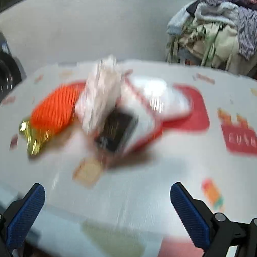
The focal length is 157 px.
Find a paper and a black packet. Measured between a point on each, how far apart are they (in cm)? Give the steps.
Paper: pixel (100, 95), depth: about 22.6 cm
Black packet: pixel (117, 131), depth: about 21.0 cm
Offset in the image plane: about 5.9 cm
Depth offset = 22.6 - 21.0 = 1.6 cm
Straight-line distance = sqrt(offset in the image plane^2 + depth offset^2) = sqrt(5.9^2 + 1.6^2) = 6.1 cm
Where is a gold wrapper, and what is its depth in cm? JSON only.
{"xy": [34, 137], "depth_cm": 27.7}
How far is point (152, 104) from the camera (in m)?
0.217
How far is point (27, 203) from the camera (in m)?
0.081
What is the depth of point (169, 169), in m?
0.212
